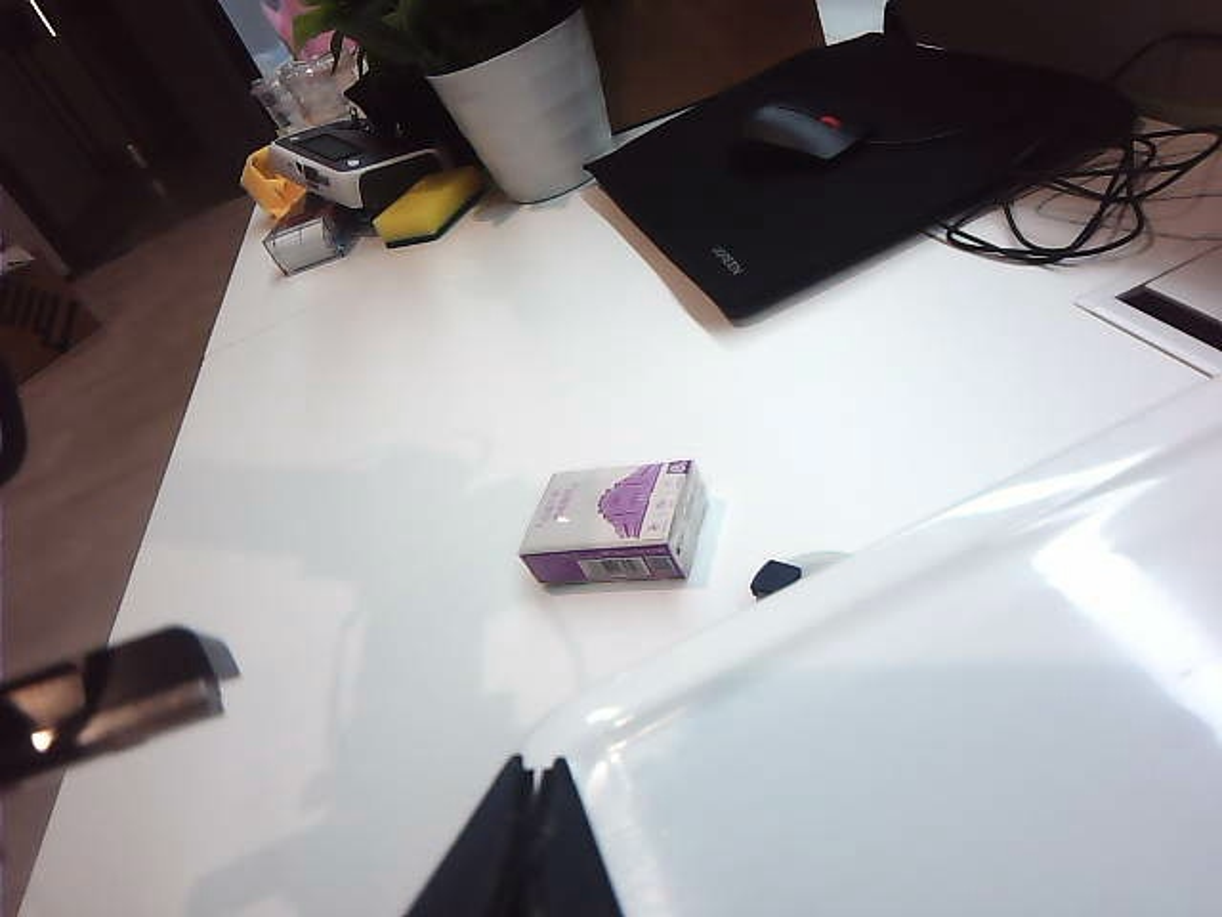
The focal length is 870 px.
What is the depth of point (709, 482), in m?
0.43
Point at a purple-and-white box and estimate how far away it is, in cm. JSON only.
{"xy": [604, 524], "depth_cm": 38.7}
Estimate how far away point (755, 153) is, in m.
0.68
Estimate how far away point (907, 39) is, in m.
0.76
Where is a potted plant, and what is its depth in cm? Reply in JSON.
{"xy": [510, 65], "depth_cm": 76.5}
